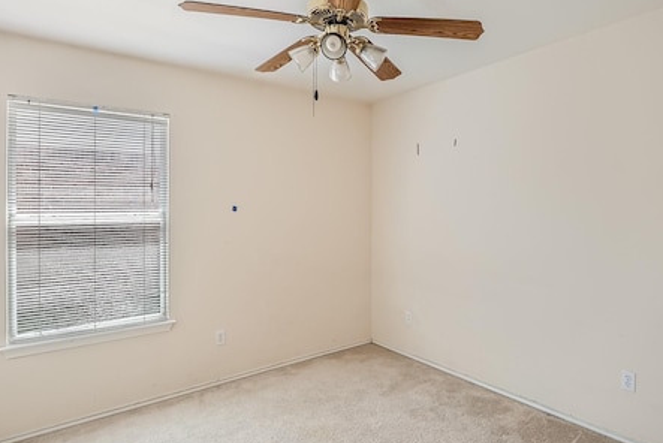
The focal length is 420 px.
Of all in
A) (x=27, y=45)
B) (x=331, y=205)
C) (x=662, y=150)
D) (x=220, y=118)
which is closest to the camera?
(x=662, y=150)

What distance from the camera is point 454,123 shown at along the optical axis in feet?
10.8

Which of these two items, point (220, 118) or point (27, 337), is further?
point (220, 118)

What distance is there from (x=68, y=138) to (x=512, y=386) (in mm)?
3386

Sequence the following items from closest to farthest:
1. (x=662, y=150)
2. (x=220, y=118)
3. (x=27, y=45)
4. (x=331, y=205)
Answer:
(x=662, y=150), (x=27, y=45), (x=220, y=118), (x=331, y=205)

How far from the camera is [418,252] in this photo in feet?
12.2

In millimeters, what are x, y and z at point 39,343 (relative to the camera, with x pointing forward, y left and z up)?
(2796, 1728, -720)

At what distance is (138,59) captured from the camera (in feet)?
9.93

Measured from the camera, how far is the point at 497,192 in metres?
2.97

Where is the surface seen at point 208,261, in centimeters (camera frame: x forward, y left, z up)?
(338, 92, -29)

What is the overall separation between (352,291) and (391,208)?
2.91 ft

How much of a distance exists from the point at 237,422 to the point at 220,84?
2411mm

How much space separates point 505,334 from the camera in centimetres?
296

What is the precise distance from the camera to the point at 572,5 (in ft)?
6.60

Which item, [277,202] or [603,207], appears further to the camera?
[277,202]

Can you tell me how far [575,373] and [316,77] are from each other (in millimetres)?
2768

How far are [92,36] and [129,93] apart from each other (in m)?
0.43

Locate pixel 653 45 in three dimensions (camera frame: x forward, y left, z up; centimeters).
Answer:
(206, -175, 96)

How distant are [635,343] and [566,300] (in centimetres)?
43

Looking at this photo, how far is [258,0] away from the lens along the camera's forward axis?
6.85ft

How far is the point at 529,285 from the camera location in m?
2.79

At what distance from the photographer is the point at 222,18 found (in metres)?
2.32

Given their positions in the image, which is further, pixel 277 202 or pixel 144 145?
pixel 277 202
